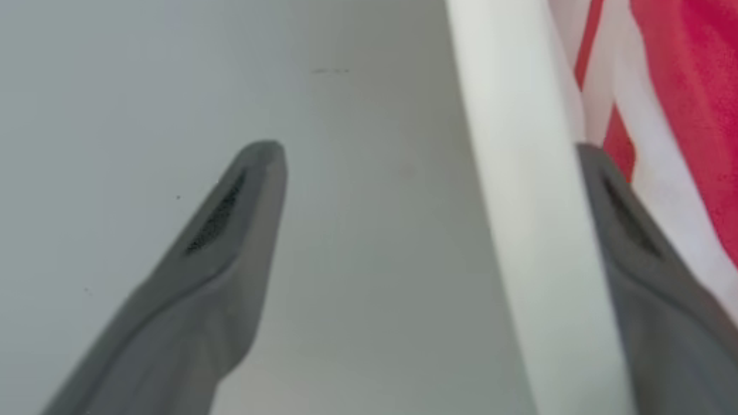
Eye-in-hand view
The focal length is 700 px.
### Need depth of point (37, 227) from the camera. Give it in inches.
Its depth is about 9.3 inches.

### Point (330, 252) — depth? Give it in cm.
23.1 centimeters, roughly.

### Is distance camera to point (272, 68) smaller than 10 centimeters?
No

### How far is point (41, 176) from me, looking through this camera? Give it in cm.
It's roughly 23.7 centimeters from the lens.

